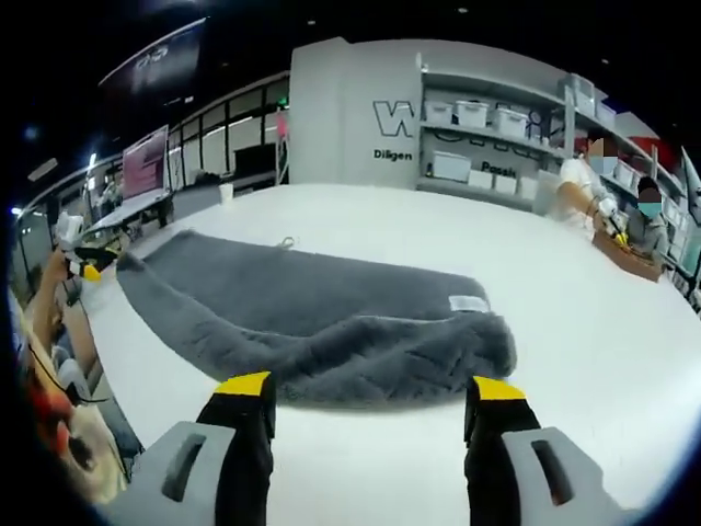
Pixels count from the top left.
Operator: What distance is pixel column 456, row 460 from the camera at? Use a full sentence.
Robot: Along the camera's viewing axis, pixel column 456, row 460 is 11.6 cm out.
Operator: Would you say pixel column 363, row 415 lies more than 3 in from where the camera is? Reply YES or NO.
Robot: YES
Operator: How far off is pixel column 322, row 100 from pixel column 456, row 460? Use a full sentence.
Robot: distance from pixel column 456, row 460 to pixel column 322, row 100 is roughly 316.7 cm
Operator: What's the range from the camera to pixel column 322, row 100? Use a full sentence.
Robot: The distance between the lens and pixel column 322, row 100 is 225.5 cm.
